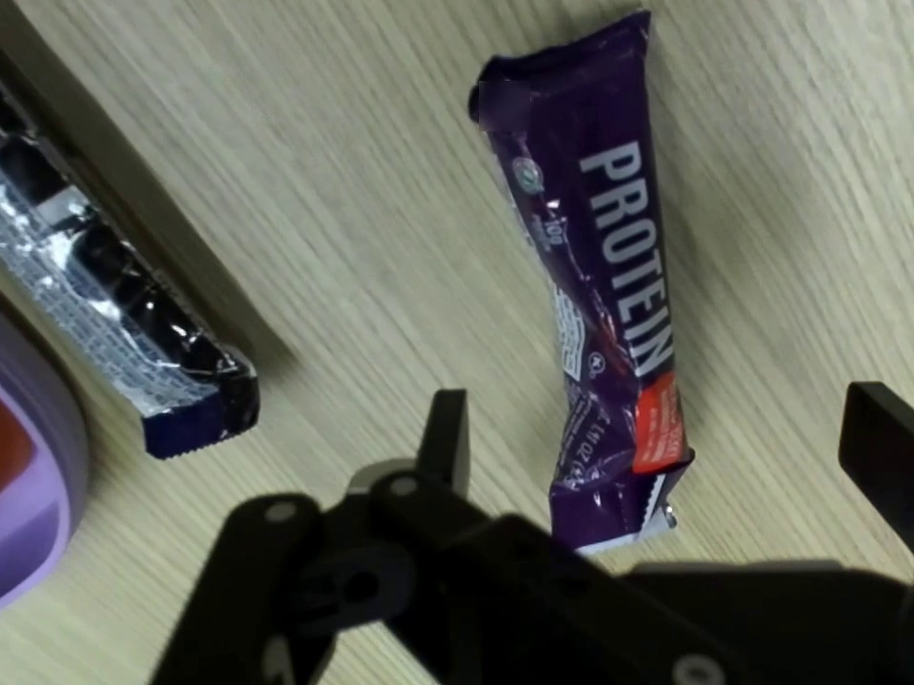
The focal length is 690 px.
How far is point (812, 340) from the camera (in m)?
0.20
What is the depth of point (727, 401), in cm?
21.6
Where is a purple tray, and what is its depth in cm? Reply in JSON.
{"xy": [63, 467], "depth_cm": 21.6}
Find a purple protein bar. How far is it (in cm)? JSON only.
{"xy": [614, 267], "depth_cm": 16.7}
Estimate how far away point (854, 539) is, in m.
0.24
